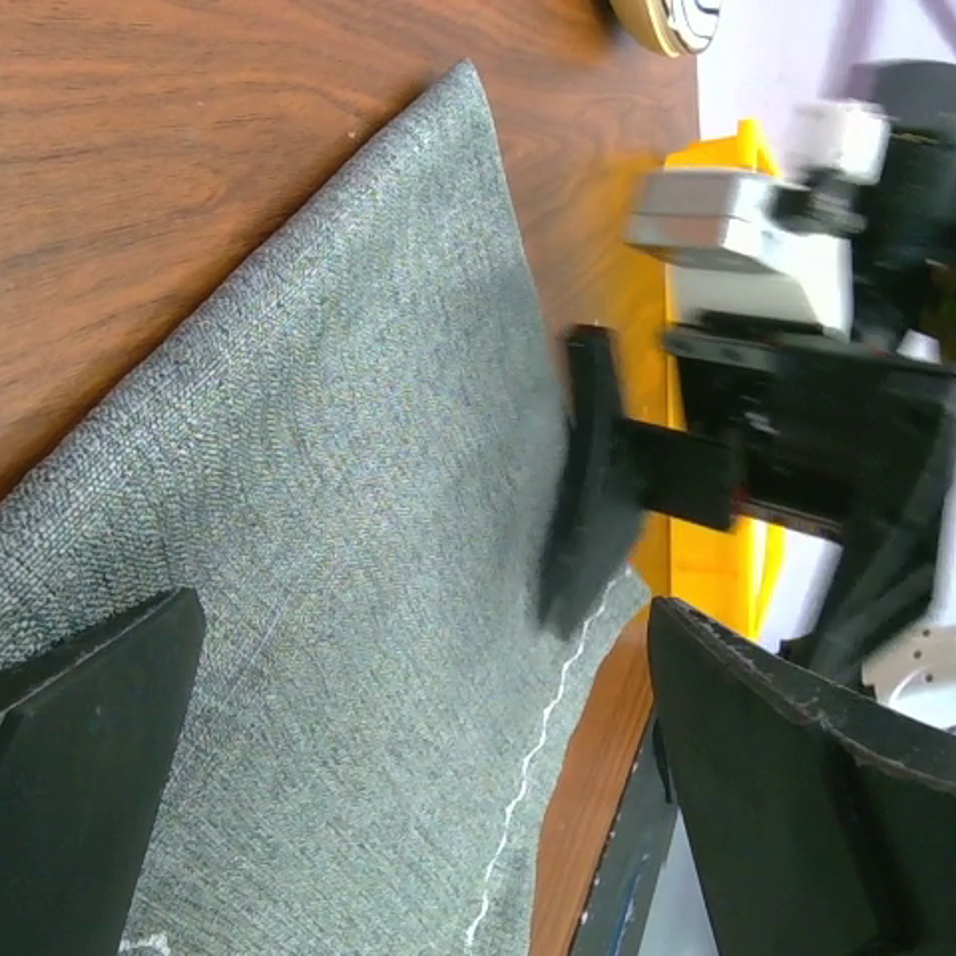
(1) Check whether the cloth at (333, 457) lies right of the TCP. Answer yes or no.
Solution: no
(2) The cloth: still ahead of the fingertips after they advance 10 cm in the direction they face? Answer yes or no.
Solution: no
